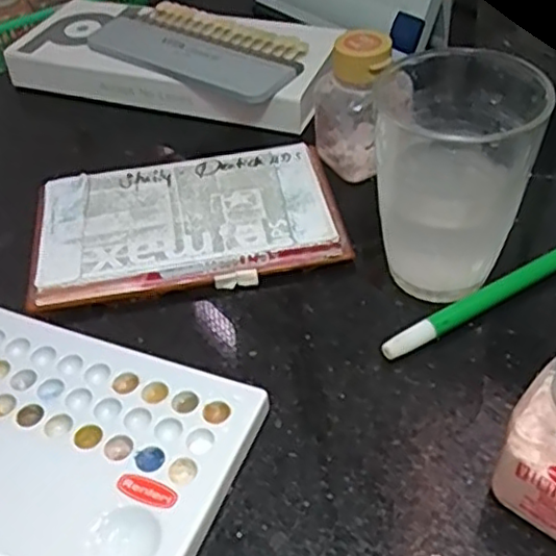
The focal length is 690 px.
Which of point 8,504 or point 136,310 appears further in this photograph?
point 136,310

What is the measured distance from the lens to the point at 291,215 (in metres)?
0.339

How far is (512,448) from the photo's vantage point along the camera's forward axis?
22.0 cm

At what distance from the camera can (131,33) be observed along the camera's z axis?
0.456m

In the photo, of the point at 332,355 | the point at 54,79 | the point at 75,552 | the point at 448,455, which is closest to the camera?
the point at 75,552

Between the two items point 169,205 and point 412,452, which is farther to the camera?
point 169,205

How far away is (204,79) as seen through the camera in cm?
41.5

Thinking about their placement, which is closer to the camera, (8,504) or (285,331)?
(8,504)

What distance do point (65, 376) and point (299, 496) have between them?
108 mm

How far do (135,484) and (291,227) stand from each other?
0.472 feet

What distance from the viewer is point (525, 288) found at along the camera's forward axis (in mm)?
307

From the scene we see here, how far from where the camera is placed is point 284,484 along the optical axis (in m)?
0.252

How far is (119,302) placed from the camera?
1.054 ft

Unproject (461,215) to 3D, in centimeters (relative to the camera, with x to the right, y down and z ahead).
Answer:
(7.1, -2.4, 26.7)

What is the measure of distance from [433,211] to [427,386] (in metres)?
0.070

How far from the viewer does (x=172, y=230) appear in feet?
1.104

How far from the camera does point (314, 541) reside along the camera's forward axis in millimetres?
236

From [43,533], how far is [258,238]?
0.158 meters

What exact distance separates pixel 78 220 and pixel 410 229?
166 millimetres

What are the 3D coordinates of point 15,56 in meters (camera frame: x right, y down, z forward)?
(-0.177, -0.149, 0.464)

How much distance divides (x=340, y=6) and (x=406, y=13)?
61mm

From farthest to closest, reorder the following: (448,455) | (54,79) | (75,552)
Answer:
1. (54,79)
2. (448,455)
3. (75,552)

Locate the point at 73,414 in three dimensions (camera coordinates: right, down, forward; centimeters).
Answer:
(-8.0, 5.3, 26.8)
